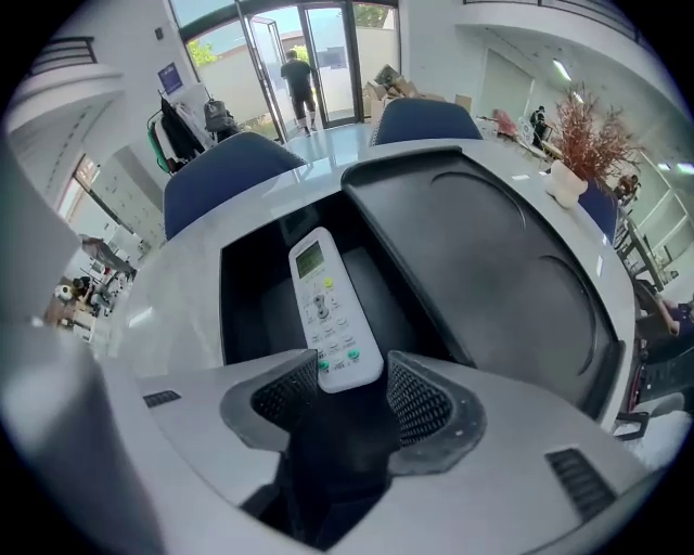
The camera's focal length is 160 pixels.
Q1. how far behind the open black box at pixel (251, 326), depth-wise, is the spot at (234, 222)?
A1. 111mm

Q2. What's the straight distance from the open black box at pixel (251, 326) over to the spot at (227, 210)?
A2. 263mm

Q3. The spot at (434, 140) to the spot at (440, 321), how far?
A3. 479mm

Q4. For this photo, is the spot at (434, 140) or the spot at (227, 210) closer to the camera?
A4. the spot at (227, 210)

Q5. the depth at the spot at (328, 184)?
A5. 249mm

